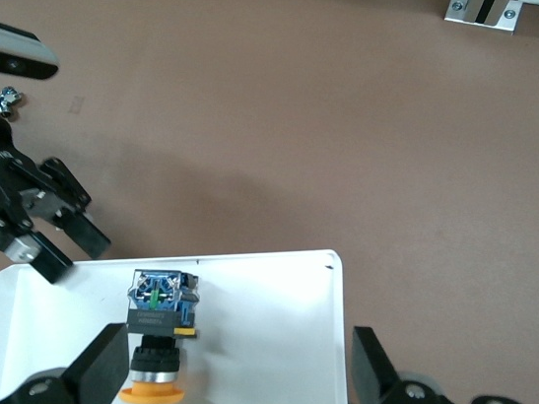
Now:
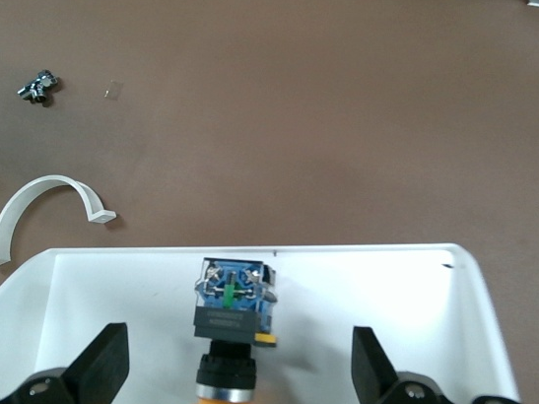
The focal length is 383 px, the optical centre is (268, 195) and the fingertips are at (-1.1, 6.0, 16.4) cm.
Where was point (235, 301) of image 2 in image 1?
[159, 303]
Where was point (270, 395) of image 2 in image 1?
[192, 375]
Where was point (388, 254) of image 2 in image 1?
[284, 260]
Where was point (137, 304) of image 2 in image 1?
[88, 308]
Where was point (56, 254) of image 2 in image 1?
[19, 269]
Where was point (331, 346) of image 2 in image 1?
[240, 335]
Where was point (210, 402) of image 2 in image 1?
[140, 383]
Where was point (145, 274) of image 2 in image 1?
[92, 285]
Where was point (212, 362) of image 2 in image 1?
[141, 352]
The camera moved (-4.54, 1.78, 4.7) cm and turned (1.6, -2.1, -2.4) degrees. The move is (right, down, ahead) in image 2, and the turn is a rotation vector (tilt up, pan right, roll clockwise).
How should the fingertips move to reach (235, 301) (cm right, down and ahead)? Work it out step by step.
In image 1: (159, 303)
Lens distortion: small
Without the rotation = (159, 303) rotated by (-1.6, 2.1, 2.4) degrees = (169, 309)
Disparity in x = 169 − 235 = -66 px
Pixels from centre = 169 − 268 = -99 px
Depth = (focal length × move right − pixels from centre × move ahead) / disparity = (383 × (-4.54) − (-99) × 4.7) / (-66) = (-1738.82 − (-465.3)) / (-66) = -1273.52 / (-66) = 19.3 cm
Right of the camera = (x − centre x) × depth / focal length = (235 − 268) × 19.3 / 383 = -1.7 cm
Down from the camera = (y − centre y) × depth / focal length = (301 − 195) × 19.3 / 383 = 5.3 cm
Offset = (right, down, depth) − fingertips = (-1.7, 5.3, 19.3) − (-1.1, 6.0, 16.4) = (-0.6, -0.7, 2.9) cm
Between the fingers? no
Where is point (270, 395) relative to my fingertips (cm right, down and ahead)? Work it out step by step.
In image 1: (192, 375)
Lens distortion: small
Without the rotation = (192, 375) rotated by (-1.6, 2.1, 2.4) degrees = (198, 384)
Disparity in x = 198 − 270 = -72 px
Pixels from centre = 198 − 268 = -70 px
Depth = (focal length × move right − pixels from centre × move ahead) / disparity = (383 × (-4.54) − (-70) × 4.7) / (-72) = (-1738.82 − (-329)) / (-72) = -1409.82 / (-72) = 19.6 cm
Right of the camera = (x − centre x) × depth / focal length = (270 − 268) × 19.6 / 383 = 0.1 cm
Down from the camera = (y − centre y) × depth / focal length = (395 − 195) × 19.6 / 383 = 10.2 cm
Offset = (right, down, depth) − fingertips = (0.1, 10.2, 19.6) − (-1.1, 6.0, 16.4) = (1.2, 4.2, 3.2) cm
Between the fingers? no
